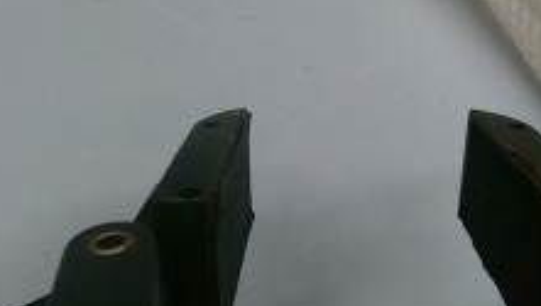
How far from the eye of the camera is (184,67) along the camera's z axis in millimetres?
174

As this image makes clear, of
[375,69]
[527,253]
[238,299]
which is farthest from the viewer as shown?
[375,69]

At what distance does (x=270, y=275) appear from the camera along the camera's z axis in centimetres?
13.4

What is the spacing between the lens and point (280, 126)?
161 millimetres

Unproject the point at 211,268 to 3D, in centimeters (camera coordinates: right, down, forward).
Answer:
(-0.8, 1.6, 7.5)

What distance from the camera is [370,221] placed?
14.3 centimetres

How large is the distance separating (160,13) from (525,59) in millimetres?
131

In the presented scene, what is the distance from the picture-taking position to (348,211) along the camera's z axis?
0.474 feet

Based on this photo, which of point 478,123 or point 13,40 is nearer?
point 478,123

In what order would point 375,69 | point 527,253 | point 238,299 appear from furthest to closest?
point 375,69, point 238,299, point 527,253

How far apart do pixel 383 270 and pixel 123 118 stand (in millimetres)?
87

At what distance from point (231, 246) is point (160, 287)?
0.02 m

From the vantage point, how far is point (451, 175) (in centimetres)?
15.2

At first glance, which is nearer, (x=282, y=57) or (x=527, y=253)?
(x=527, y=253)

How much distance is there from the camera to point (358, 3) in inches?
7.68

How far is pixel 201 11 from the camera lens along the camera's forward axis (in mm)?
190

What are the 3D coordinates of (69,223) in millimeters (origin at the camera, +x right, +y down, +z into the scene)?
(-51, 18, 142)

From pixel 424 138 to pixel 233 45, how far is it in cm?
7.1

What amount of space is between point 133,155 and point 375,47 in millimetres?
88

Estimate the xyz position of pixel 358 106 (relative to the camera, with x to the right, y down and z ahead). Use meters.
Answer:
(0.028, -0.015, 0.166)

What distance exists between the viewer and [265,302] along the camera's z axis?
13.0 centimetres

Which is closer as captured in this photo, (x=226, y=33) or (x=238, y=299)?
(x=238, y=299)

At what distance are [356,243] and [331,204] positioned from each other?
0.01 metres
